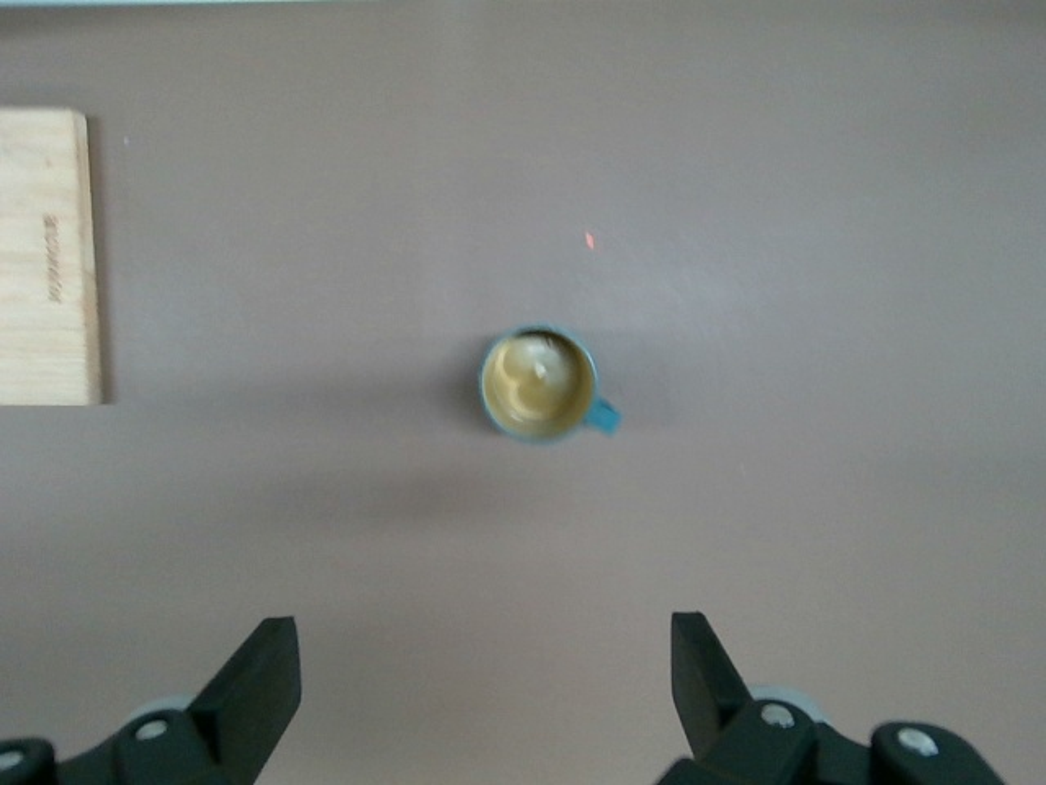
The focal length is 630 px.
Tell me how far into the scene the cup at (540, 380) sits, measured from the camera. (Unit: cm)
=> It's roughly 52.6 centimetres from the lens.
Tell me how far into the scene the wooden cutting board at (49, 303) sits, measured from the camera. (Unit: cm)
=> It's roughly 51.5 centimetres from the lens.
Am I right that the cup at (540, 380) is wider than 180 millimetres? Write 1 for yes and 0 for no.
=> 0
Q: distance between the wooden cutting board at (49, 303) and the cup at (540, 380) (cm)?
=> Estimated: 40.8 centimetres.
